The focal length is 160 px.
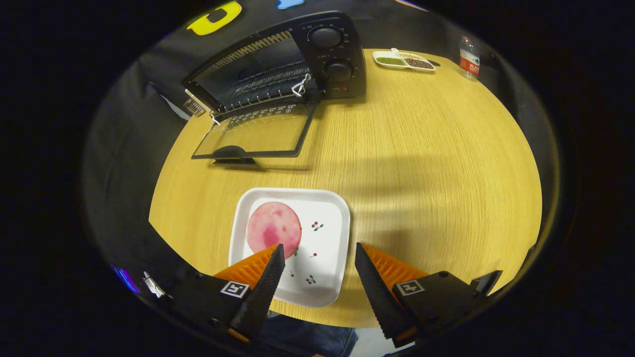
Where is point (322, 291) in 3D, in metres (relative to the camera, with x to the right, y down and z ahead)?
(0.001, 0.150, 0.159)

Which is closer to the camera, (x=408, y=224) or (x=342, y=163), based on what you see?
(x=408, y=224)

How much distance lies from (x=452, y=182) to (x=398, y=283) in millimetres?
158

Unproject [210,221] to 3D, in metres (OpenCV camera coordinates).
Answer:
(-0.211, 0.079, 0.248)

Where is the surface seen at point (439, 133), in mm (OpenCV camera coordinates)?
(165, -84, 173)

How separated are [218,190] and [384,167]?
0.287 m

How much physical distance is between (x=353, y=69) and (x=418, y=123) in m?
0.126

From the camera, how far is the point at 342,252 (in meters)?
0.167

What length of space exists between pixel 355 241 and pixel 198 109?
72.4 centimetres

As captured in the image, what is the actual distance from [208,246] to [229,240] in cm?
7.2

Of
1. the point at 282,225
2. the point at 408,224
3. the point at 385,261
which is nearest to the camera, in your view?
the point at 385,261

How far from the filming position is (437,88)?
19.5 centimetres

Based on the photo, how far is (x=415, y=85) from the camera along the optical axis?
210 millimetres

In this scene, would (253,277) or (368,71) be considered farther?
(368,71)

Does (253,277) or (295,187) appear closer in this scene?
(253,277)

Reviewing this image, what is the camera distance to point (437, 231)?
14.4 centimetres

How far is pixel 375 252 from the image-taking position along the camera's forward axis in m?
0.122

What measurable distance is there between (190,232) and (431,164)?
1.532ft

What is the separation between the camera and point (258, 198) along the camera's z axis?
0.733ft

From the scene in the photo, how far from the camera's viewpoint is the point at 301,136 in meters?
0.181

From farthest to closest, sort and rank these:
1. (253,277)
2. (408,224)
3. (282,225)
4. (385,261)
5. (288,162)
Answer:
(288,162) > (282,225) > (408,224) > (385,261) > (253,277)

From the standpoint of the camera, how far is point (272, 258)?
0.114 metres

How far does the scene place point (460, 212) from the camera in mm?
139
